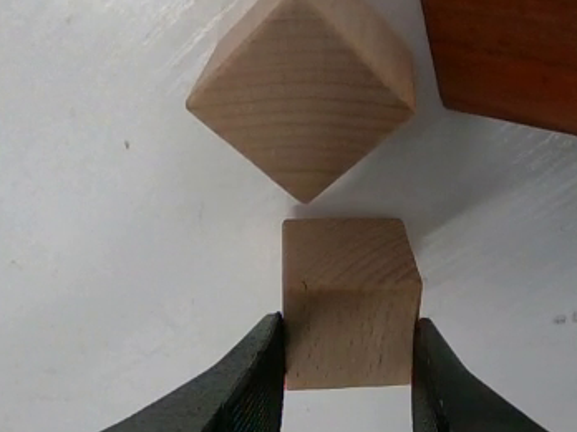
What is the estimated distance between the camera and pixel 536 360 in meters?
0.19

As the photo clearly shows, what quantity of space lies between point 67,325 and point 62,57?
85mm

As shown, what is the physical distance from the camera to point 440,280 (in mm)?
173

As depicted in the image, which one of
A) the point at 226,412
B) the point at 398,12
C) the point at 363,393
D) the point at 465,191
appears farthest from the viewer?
the point at 363,393

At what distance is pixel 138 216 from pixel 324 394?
83mm

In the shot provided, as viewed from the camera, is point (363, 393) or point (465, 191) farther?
point (363, 393)

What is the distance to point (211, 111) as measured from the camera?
0.395 feet

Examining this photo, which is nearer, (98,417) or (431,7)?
(431,7)

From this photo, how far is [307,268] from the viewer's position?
139mm

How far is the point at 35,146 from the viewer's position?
0.17 metres

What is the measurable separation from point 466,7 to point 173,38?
6.2 centimetres

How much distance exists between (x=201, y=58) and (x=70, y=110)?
0.114ft

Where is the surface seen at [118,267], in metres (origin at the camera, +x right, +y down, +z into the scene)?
(-0.046, 0.014, 0.185)

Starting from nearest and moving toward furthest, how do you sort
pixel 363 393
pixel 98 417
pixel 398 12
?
pixel 398 12 < pixel 363 393 < pixel 98 417

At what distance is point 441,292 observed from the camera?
0.18 meters

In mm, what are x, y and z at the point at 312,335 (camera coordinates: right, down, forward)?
(5, 26, 140)

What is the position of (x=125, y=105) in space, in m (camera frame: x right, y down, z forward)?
(-0.037, -0.025, 0.156)

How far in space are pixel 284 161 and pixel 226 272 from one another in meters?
0.07

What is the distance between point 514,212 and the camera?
157 mm

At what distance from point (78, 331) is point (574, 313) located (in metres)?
0.15

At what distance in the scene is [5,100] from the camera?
0.16m

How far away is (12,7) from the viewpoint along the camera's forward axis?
14.6 cm

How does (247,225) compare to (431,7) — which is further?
(247,225)
